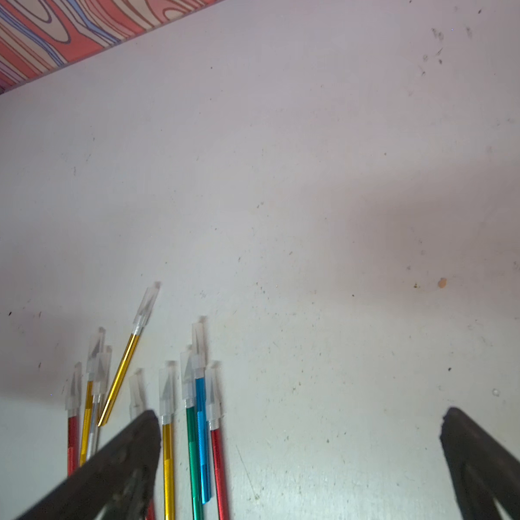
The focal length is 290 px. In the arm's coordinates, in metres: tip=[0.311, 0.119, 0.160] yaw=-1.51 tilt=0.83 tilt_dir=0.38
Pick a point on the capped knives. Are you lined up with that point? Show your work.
Capped knives: at (191, 450)
Spot straight below the gripper: (366, 387)
Error right in the picture ≈ -0.159 m
Error up in the picture ≈ -0.053 m
Picture right, in the arm's axes = (cos(yaw), sin(yaw)) = (cos(-1.51), sin(-1.51)) = (0.061, -0.998)
Picture up, in the arm's axes = (-sin(yaw), cos(yaw)) = (0.998, 0.061)
Move = error right × picture right + error up × picture up = -0.159 × (0.061, -0.998) + (-0.053) × (0.998, 0.061) = (-0.063, 0.155) m
New position = tip + move = (0.311, 0.119) + (-0.063, 0.155) = (0.248, 0.274) m
Length of the move = √((-0.063)² + 0.155²) = 0.167 m
Lined up (within 0.02 m)? 0.167 ≥ 0.02, so no
